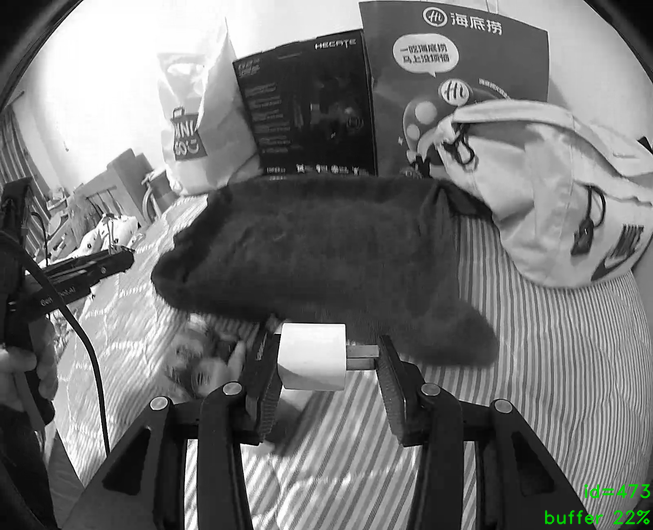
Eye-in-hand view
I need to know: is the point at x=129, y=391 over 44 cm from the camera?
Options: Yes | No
No
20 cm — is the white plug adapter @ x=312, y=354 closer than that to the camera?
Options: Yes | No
Yes
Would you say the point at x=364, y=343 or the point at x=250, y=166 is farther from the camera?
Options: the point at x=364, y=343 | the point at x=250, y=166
the point at x=250, y=166
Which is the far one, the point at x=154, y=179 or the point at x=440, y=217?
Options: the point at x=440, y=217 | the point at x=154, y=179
the point at x=154, y=179
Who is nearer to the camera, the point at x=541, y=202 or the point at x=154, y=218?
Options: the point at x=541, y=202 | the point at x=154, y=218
the point at x=541, y=202
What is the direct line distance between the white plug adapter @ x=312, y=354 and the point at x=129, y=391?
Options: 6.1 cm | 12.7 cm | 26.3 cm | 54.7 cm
26.3 cm
